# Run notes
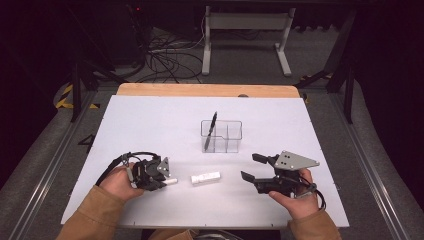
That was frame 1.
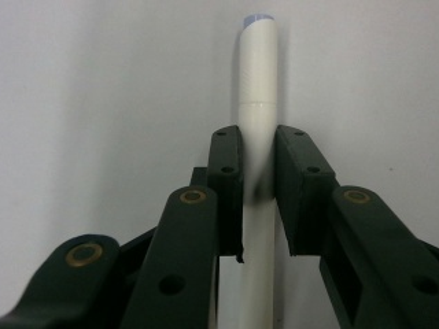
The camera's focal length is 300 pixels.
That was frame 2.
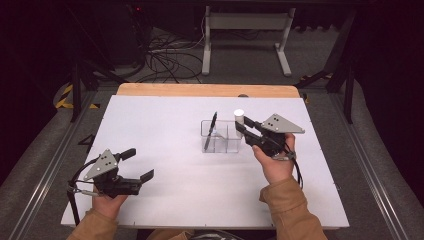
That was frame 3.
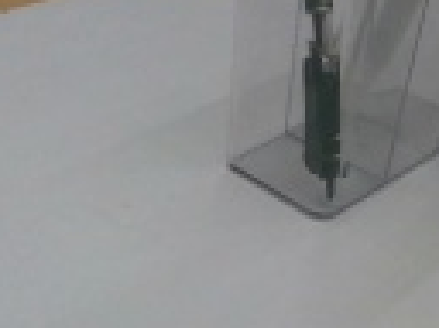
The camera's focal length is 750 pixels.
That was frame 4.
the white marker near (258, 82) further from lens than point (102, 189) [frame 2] No
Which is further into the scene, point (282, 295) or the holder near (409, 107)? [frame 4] The holder near (409, 107)
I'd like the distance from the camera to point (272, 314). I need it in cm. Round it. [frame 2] ~10 centimeters
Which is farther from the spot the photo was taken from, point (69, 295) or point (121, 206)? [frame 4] Point (121, 206)
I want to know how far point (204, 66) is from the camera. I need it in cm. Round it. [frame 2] ~11 centimeters
